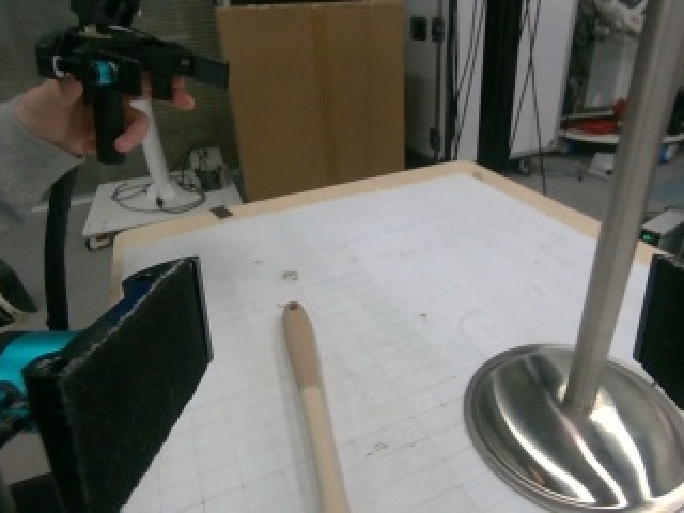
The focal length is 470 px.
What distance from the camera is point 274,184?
2.079m

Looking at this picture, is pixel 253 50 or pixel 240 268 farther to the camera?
pixel 253 50

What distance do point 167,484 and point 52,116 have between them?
307 mm

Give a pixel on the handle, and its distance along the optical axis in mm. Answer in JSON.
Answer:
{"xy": [308, 396], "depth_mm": 327}

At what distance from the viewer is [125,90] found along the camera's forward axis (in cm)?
33.5

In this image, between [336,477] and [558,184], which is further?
[558,184]

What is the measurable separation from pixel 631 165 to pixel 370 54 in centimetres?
190.4

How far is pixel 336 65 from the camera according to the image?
6.272 ft

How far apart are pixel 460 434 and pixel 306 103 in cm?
182.2

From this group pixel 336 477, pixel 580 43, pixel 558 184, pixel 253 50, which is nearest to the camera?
pixel 336 477

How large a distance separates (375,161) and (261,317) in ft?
5.899

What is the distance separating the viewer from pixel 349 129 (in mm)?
2049

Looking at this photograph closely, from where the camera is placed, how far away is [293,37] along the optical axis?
1.815 m

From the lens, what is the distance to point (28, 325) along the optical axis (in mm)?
1592

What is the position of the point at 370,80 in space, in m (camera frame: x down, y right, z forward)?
(-0.755, 0.127, 1.982)

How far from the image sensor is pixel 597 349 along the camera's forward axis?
0.869ft

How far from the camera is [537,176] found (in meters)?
2.527

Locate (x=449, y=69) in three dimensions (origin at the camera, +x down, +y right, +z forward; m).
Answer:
(-0.607, 0.352, 1.484)
